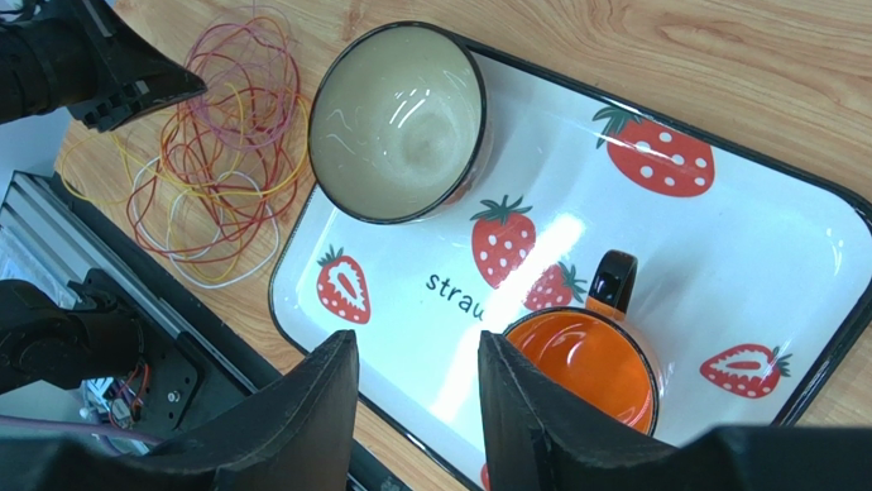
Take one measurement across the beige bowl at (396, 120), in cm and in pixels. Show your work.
Real span ≈ 12.8 cm
Edge pixels: (388, 26), (406, 221)
Apparent span = √((406 − 388)² + (221 − 26)²) = 196 px
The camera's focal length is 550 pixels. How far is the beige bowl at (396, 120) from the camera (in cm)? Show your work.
Distance from the camera = focal length × real span / apparent span = 550 × 12.8 / 196 = 35.9 cm
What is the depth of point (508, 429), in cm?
9.1
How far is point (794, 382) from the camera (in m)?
0.293
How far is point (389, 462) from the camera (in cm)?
41.5
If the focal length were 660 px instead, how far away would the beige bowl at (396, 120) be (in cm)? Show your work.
Distance from the camera = focal length × real span / apparent span = 660 × 12.8 / 196 = 43.1 cm
